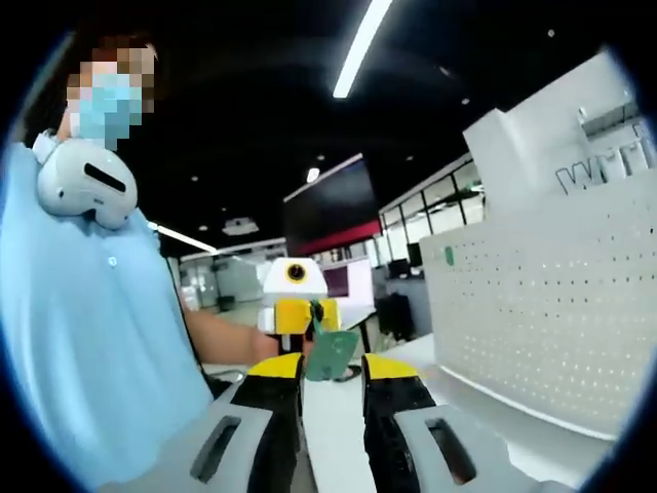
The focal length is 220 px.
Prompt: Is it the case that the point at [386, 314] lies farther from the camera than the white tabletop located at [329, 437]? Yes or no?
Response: yes

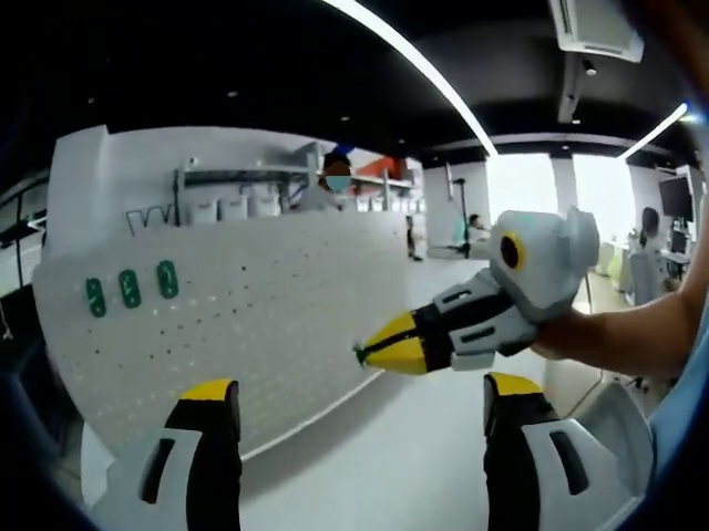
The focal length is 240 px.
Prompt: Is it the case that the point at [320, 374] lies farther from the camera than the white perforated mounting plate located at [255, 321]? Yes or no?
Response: yes

